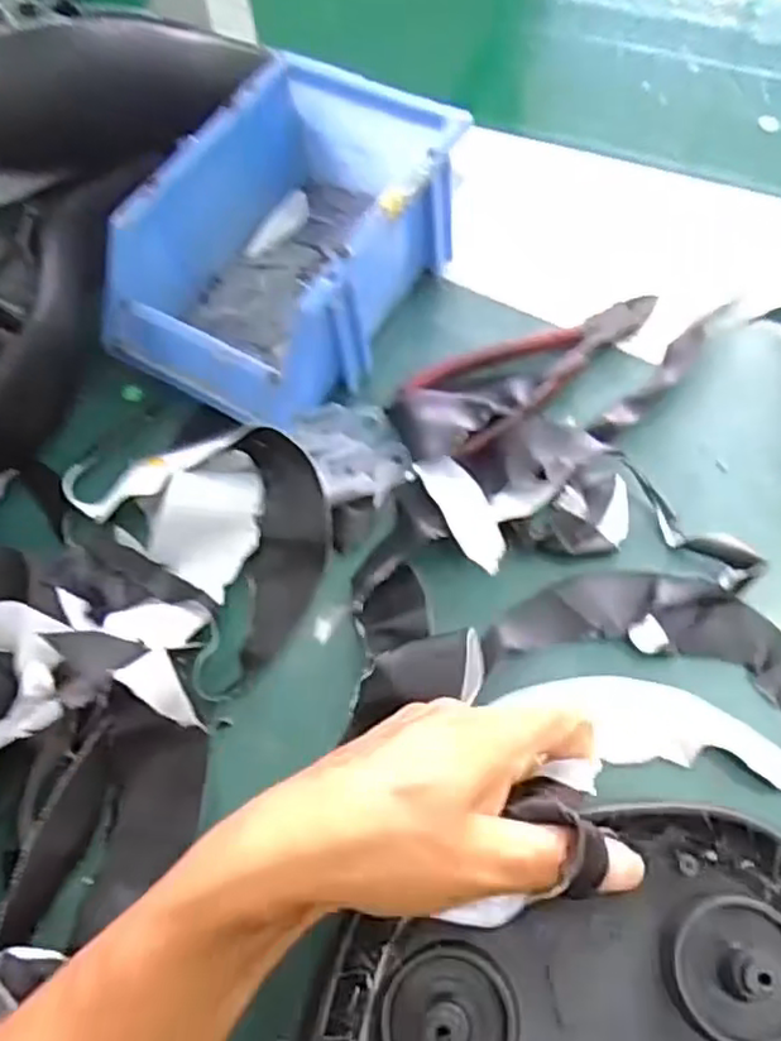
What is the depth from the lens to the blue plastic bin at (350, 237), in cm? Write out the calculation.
Edge pixels: (365, 78), (192, 397)
Real size across the line of sight ≈ 18.6 cm
Size in the image = √((365 - 192)² + (397 - 78)²) = 363 px
Focal length ≈ 800 px
Distance = focal length × real size / size in the image = 800 × 18.6 / 363 = 41.0 cm
